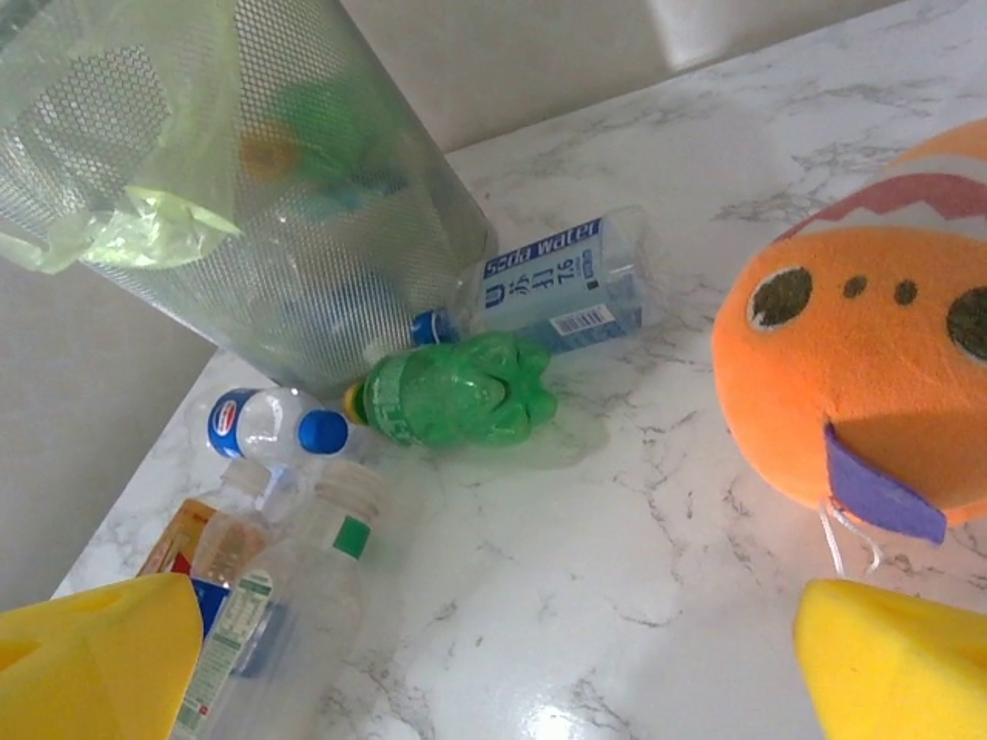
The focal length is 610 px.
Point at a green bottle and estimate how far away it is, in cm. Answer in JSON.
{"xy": [474, 392], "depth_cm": 30.7}
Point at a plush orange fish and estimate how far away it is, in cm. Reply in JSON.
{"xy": [852, 327], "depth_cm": 17.2}
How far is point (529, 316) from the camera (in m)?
0.33
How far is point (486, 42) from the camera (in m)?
0.52
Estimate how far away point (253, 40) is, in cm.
29.0
